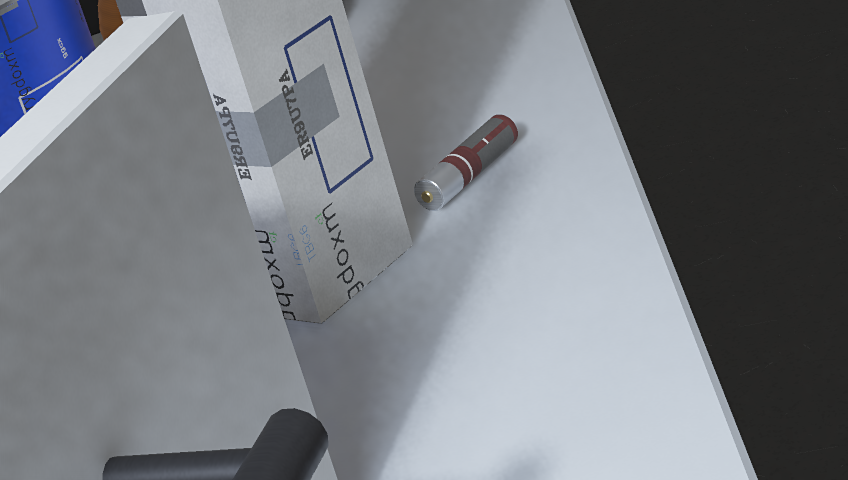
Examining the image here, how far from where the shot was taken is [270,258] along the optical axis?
481 mm

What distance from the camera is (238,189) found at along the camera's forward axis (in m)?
0.354

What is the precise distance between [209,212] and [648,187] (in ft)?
6.960

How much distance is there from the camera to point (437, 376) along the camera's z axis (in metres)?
0.442

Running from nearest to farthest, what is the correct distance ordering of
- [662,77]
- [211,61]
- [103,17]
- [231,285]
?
[231,285] → [211,61] → [103,17] → [662,77]

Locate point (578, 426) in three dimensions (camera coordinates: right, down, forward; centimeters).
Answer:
(3.5, 4.2, 40.6)

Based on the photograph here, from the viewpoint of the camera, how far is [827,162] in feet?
7.754

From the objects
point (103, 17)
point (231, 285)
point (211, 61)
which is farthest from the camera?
point (103, 17)

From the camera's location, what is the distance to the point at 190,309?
0.331 m

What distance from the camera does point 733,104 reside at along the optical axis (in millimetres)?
2608

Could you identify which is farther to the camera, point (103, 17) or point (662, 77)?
point (662, 77)

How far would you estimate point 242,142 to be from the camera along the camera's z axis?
0.464 meters

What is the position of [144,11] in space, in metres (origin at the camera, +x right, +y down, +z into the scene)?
(-0.071, -0.058, 0.461)

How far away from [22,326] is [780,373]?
1723mm

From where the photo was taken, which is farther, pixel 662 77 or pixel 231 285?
pixel 662 77

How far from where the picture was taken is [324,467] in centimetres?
37.9

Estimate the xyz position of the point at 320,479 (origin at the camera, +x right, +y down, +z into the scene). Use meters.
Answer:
(-0.022, 0.050, 0.377)

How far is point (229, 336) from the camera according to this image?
0.345m

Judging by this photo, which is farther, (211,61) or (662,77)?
(662,77)

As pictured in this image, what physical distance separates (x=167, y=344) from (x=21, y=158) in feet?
0.166

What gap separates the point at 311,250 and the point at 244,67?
54 mm

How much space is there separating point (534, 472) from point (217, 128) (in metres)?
0.106

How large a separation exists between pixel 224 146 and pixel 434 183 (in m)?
0.178
